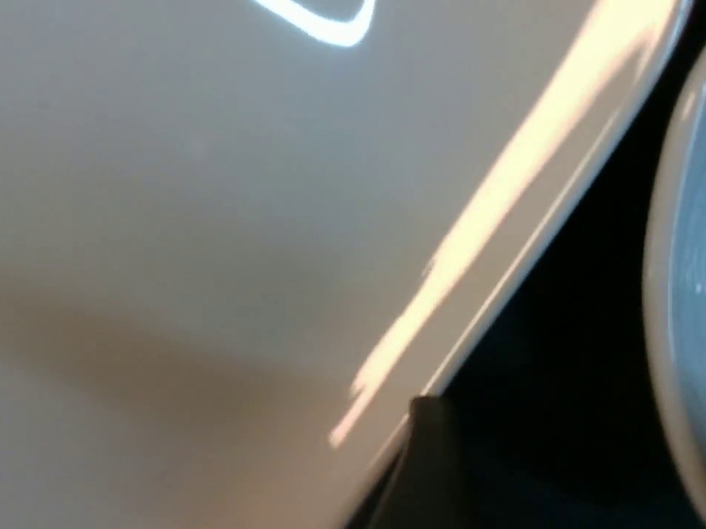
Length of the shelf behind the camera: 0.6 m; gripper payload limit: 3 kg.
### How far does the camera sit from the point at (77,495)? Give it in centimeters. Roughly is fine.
13 cm

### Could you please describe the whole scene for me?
A glossy, pale grey or white surface fills most of the view, with bright reflections and a soft brownish shadow on it. Its edge runs diagonally beside a very dark area, where a dark, blurry shape pokes up at the bottom. At the right side, part of another pale object with a curved rim and a bluish interior can be seen.

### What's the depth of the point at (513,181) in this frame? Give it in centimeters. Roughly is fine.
13 cm

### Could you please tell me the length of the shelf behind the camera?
The shelf behind the camera is 0.6 m long.

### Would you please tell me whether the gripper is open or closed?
It can't be determined from this view.

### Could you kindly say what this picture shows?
It shows a close-up of a shiny, pale surface with bright reflections, next to a dark gap and part of a curved, pale-rimmed object.

